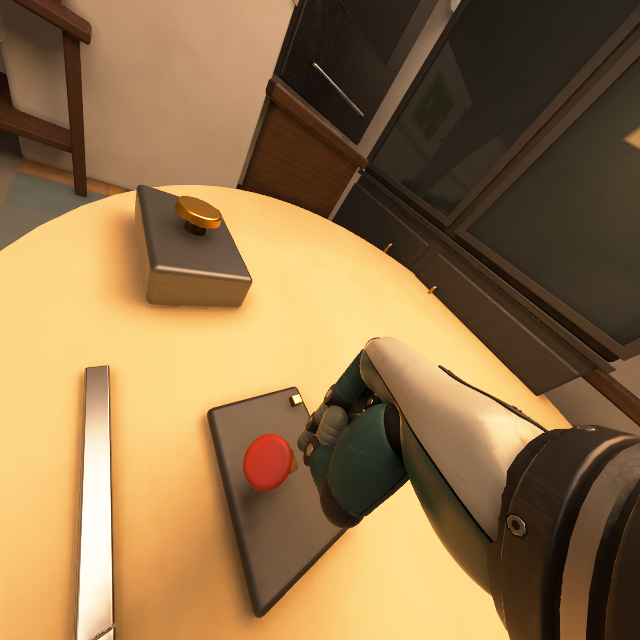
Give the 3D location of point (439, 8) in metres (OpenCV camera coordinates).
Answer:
(1.111, -2.896, 2.088)

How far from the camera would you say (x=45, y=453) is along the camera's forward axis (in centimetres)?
15.5

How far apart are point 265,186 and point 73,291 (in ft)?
2.476

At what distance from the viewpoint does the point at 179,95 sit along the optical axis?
1.385 metres

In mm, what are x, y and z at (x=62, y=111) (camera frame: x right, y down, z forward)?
(-1413, -1144, 1232)

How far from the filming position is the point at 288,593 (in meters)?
0.171

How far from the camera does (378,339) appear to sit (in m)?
0.135

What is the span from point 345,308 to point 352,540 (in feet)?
1.324

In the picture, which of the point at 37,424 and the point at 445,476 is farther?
the point at 37,424

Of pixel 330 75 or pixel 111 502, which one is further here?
pixel 330 75

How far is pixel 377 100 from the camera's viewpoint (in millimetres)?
1924

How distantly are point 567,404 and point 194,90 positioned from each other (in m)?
3.177

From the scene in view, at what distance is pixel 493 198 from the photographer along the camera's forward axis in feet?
3.242

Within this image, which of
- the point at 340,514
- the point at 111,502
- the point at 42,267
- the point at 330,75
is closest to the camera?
the point at 340,514

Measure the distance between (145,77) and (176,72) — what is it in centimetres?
17.1

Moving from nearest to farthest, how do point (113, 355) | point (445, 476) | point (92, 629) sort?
point (445, 476) → point (92, 629) → point (113, 355)

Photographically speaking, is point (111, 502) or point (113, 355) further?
point (113, 355)

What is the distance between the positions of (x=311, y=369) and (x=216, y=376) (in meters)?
0.137

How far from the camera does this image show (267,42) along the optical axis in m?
1.388

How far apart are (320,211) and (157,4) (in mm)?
1347

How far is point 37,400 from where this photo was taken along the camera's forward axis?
170 mm

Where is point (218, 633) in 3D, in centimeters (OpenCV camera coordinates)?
(-6.5, 20.0, 14.3)

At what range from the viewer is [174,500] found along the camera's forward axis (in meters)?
0.173
